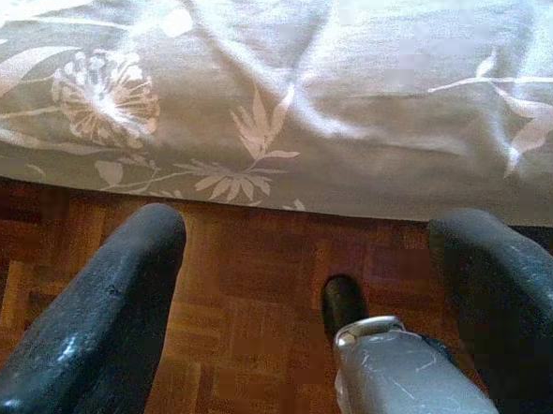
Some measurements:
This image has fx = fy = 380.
measured depth of the spot at pixel (x=105, y=120): 29.2 centimetres.
measured depth of the spot at pixel (x=215, y=350): 68.1 centimetres.
measured depth of the spot at pixel (x=211, y=91): 26.9 centimetres.
